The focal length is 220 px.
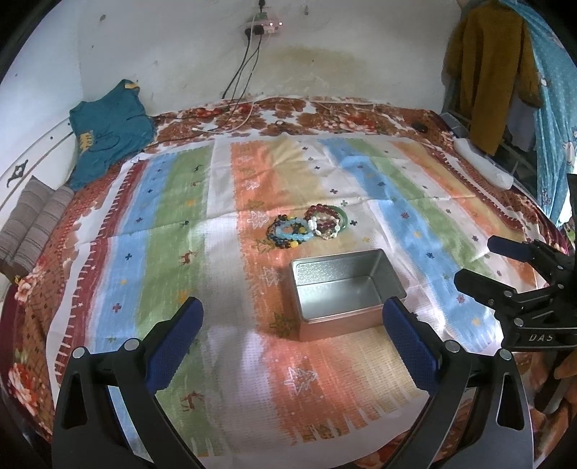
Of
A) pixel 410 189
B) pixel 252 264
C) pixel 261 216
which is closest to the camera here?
pixel 252 264

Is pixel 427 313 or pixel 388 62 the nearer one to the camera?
pixel 427 313

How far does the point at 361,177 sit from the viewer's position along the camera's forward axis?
569 mm

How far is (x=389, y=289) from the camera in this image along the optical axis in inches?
11.35

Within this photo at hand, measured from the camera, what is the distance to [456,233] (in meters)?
0.443

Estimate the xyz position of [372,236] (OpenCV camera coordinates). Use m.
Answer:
(0.155, -0.003, 0.411)

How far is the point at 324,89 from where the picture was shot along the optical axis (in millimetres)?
933

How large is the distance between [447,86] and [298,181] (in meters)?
1.351

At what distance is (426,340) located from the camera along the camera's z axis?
69mm

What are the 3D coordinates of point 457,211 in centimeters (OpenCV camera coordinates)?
(48.2, -7.7, 51.4)

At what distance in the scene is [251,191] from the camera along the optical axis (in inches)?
19.59

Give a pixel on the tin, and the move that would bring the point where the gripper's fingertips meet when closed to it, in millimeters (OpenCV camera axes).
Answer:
(346, 292), offset (84, 48, 197)

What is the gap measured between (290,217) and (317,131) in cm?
53.2

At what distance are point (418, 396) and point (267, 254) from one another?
0.326 metres

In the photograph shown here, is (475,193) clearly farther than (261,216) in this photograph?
Yes

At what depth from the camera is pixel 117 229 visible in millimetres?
387

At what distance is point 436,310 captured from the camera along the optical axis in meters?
0.299

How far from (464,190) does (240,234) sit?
2.525 feet
